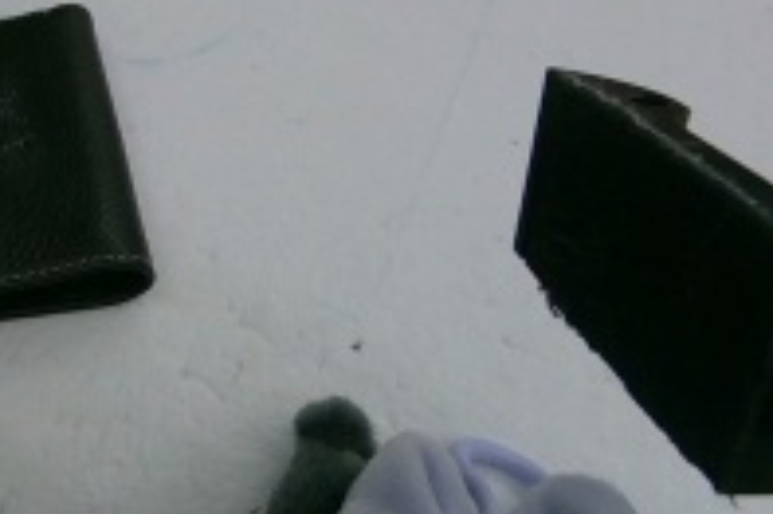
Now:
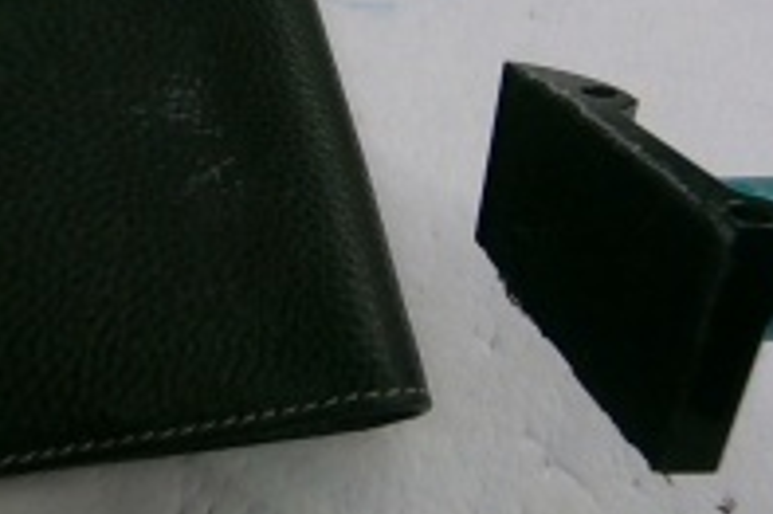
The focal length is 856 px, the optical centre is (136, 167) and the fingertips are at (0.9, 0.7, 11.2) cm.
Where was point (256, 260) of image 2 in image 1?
[42, 188]
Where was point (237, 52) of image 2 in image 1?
[41, 76]
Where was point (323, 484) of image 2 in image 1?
[89, 339]
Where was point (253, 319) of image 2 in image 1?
[36, 220]
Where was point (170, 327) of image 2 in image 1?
out of view
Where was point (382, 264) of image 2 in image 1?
[125, 190]
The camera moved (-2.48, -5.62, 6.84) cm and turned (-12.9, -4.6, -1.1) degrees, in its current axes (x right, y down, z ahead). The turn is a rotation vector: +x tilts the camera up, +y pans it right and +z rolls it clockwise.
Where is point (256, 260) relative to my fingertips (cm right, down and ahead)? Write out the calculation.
Match in image 1: (42, 188)
Lens distortion: small
Corrected for the turn = (42, 188) rotated by (12.9, 4.6, 1.1) degrees = (112, -8)
Disparity in y = -8 - 260 = -268 px
Pixels from centre = -8 - 167 = -175 px
Depth = (focal length * move down - pixels from centre * move ahead) / disparity = (856 * (-5.62) - (-175) * 6.84) / (-268) = (-4810.72 - (-1197)) / (-268) = -3613.72 / (-268) = 13.5 cm
Right of the camera = (x - centre x) * depth / focal length = (256 - 136) * 13.5 / 856 = 1.9 cm
Down from the camera = (y - centre y) * depth / focal length = (260 - 167) * 13.5 / 856 = 1.5 cm
Offset = (right, down, depth) - fingertips = (1.9, 1.5, 13.5) - (0.9, 0.7, 11.2) = (1.0, 0.8, 2.3) cm
Would closing now pinch that exact spot? no
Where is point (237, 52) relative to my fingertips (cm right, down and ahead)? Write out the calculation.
Match in image 1: (41, 76)
Lens distortion: small
Corrected for the turn = (41, 76) rotated by (12.9, 4.6, 1.1) degrees = (111, -127)
Disparity in y = -127 - 52 = -179 px
Pixels from centre = -127 - 167 = -294 px
Depth = (focal length * move down - pixels from centre * move ahead) / disparity = (856 * (-5.62) - (-294) * 6.84) / (-179) = (-4810.72 - (-2010.96)) / (-179) = -2799.76 / (-179) = 15.6 cm
Right of the camera = (x - centre x) * depth / focal length = (237 - 136) * 15.6 / 856 = 1.8 cm
Down from the camera = (y - centre y) * depth / focal length = (52 - 167) * 15.6 / 856 = -2.1 cm
Offset = (right, down, depth) - fingertips = (1.8, -2.1, 15.6) - (0.9, 0.7, 11.2) = (0.9, -2.8, 4.4) cm
Would closing now pinch that exact spot? no
